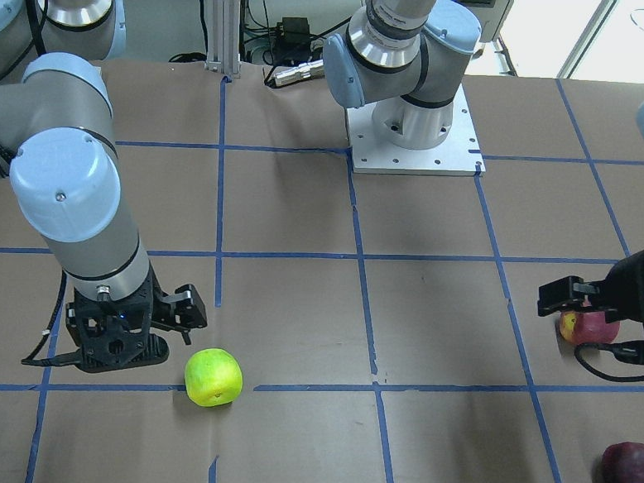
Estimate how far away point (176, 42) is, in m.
2.274
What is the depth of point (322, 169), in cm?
108.2
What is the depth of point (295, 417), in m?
0.835
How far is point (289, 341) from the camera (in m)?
0.899
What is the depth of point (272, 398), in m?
0.850
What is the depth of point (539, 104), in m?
1.196
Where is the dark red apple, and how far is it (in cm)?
(635, 472), 75.1 cm
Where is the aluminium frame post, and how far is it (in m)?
(222, 16), 1.088 m
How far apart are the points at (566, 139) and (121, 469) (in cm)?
103.9
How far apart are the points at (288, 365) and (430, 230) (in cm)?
37.0
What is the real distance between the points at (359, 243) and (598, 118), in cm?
61.7
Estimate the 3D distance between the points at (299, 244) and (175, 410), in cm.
35.6
